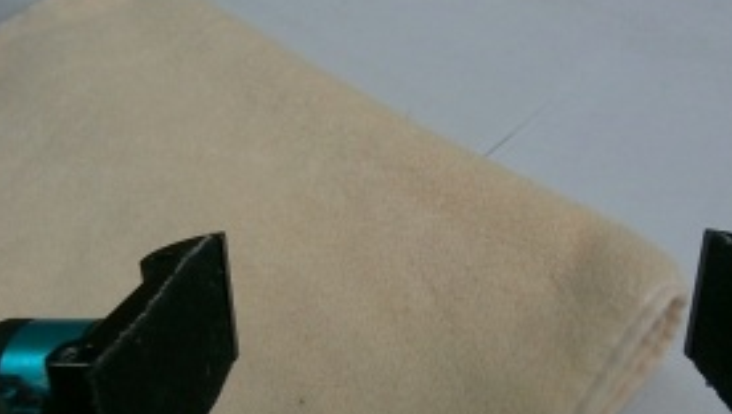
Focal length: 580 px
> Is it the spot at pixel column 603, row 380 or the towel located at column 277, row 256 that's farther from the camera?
The towel located at column 277, row 256 sits farther back.
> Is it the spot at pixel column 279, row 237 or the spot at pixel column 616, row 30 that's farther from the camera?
The spot at pixel column 616, row 30 sits farther back.
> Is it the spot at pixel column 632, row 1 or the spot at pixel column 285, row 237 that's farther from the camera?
The spot at pixel column 632, row 1 sits farther back.
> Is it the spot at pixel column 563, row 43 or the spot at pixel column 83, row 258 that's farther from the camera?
The spot at pixel column 563, row 43 sits farther back.
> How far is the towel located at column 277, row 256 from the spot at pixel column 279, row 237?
Just about 9mm.
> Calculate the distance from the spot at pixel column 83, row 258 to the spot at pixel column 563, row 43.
Just about 232mm.
